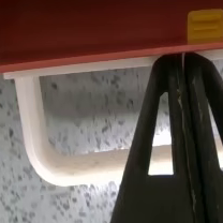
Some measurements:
spatial distance the surface at (107, 99) to the surface at (22, 50)	50mm
camera-to-surface at (22, 50) distance	156mm
the surface at (177, 13) → the surface at (23, 188) length	121mm
camera range to the surface at (89, 21)	154mm
the surface at (115, 196) depth from viewpoint	196mm
z offset the surface at (23, 188) from the surface at (177, 188)	122mm
the surface at (177, 13) depth (from camera)	151mm
the surface at (107, 99) range from camera	183mm
